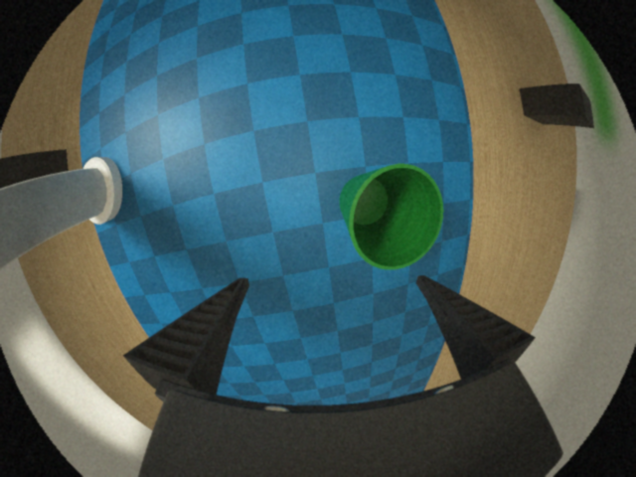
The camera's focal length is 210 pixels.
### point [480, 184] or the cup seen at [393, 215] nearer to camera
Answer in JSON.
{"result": "cup seen at [393, 215]"}

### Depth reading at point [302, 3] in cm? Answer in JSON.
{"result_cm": 13.3}

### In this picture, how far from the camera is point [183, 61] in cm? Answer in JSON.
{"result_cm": 14.1}

